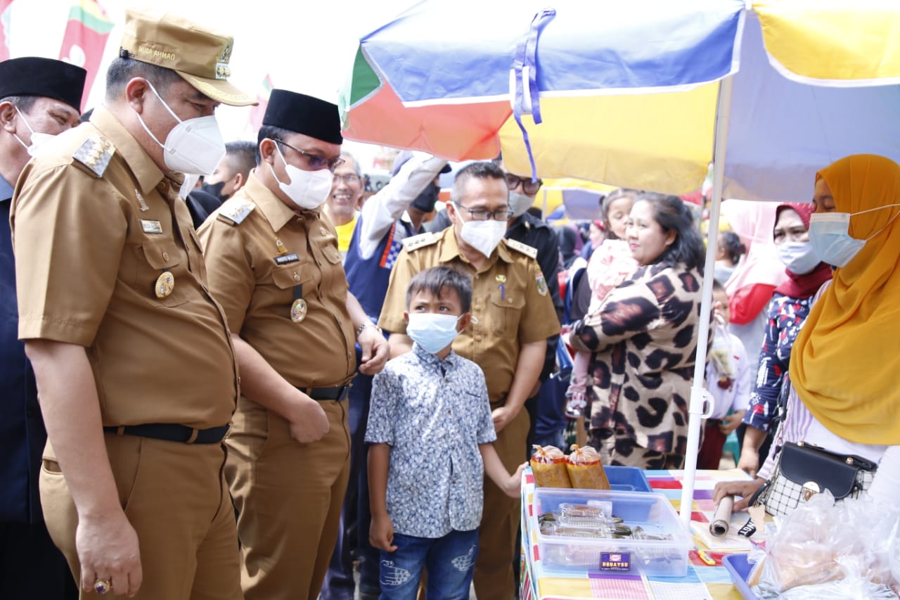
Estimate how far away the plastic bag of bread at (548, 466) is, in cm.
245.5
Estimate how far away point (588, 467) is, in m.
2.45
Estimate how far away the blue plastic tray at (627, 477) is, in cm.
267.0
